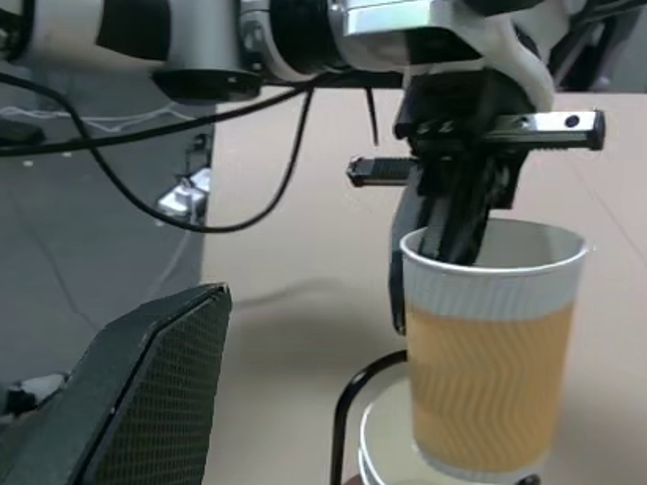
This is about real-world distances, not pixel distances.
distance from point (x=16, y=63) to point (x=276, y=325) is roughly 231 mm
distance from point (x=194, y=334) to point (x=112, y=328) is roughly 11 mm
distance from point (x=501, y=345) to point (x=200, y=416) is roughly 151 mm
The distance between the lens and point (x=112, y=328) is 83 mm.
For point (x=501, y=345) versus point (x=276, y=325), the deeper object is point (x=276, y=325).
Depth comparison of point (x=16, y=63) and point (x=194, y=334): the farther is point (x=16, y=63).
